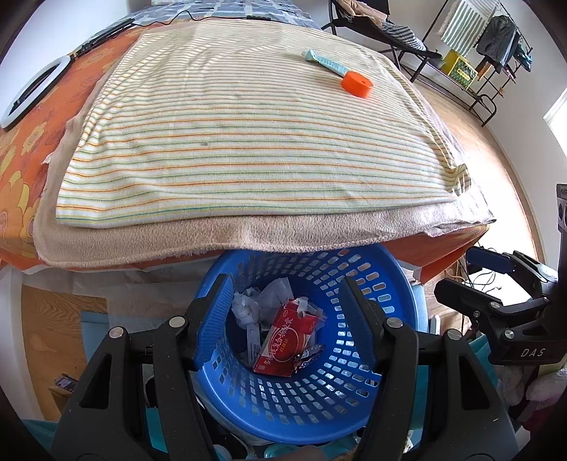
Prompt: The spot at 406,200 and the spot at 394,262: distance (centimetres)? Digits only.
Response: 7.6

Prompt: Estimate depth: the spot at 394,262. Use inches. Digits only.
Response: 9.0

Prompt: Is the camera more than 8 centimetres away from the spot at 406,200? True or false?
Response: True

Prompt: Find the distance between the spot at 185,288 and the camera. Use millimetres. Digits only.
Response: 386

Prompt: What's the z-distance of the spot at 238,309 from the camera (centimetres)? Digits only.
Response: 32.9

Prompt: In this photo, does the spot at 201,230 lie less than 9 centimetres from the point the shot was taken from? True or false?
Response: False

